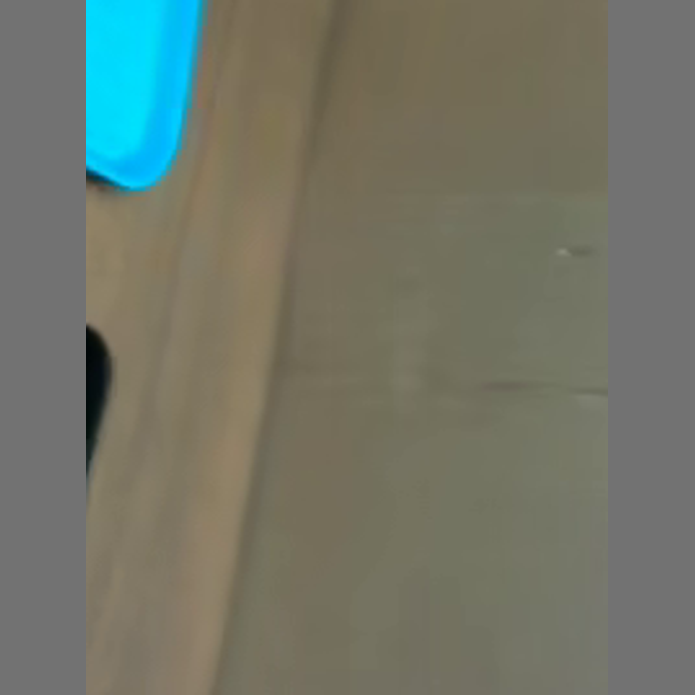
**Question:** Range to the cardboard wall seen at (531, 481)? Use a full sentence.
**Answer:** In camera coordinates, the cardboard wall seen at (531, 481) has a depth of 58.3 centimetres.

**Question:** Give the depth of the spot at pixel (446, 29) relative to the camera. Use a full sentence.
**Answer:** The camera sees the spot at pixel (446, 29) at a depth of 70.6 centimetres.

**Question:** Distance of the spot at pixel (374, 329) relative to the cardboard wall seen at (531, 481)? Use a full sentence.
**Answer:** The actual distance between the cardboard wall seen at (531, 481) and the spot at pixel (374, 329) is close to 16.3 centimetres.

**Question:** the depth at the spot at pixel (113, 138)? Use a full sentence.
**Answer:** Relative to the camera, the spot at pixel (113, 138) sits at a depth of 43.7 centimetres.

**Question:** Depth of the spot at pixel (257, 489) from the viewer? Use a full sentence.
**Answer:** The range from the camera to the spot at pixel (257, 489) is 64.8 centimetres.

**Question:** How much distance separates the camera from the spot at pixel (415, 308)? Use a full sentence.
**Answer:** Relative to the camera, the spot at pixel (415, 308) sits at a depth of 64.4 centimetres.

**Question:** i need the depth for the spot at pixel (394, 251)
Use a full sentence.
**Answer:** The spot at pixel (394, 251) is at a depth of 66.2 centimetres.

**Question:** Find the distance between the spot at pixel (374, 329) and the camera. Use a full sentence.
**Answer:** The distance between the camera and the spot at pixel (374, 329) comes out to 65.2 centimetres.

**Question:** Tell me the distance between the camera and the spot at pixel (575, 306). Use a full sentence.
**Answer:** In this image, the depth of the spot at pixel (575, 306) is roughly 60.3 centimetres.

